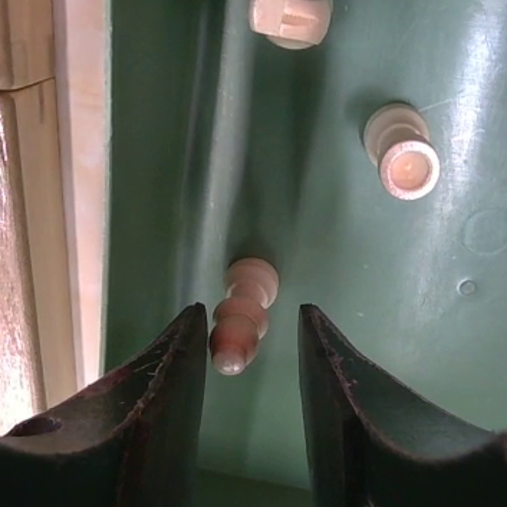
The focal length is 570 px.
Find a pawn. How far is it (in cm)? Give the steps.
Position in the image: (253, 282)
Edges: (216, 309), (267, 324)
Size in the image = sqrt((267 - 216)**2 + (324 - 309)**2) = 53 px
Actual size ~ 1.4 cm
Depth = focal length * actual size / size in the image = 570 * 1.4 / 53 = 15.1 cm
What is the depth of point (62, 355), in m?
0.182
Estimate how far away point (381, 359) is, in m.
0.182
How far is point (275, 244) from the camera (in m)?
0.168
